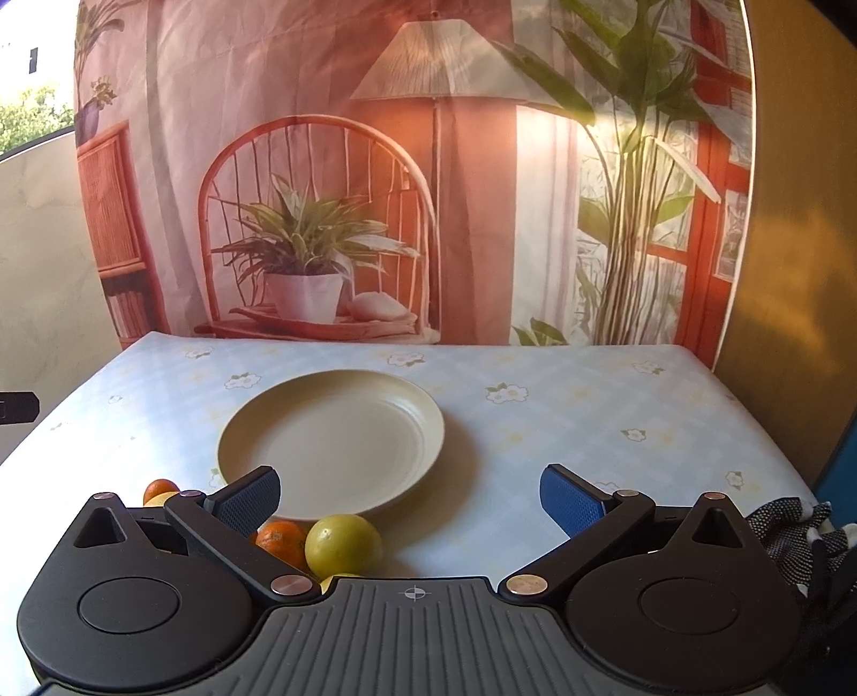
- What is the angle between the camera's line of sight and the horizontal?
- around 27 degrees
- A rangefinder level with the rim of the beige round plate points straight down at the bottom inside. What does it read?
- around 0.02 m
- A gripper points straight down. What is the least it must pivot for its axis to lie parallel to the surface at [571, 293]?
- around 3 degrees
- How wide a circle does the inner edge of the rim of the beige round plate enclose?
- around 0.18 m
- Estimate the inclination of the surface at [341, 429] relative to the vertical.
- around 86 degrees
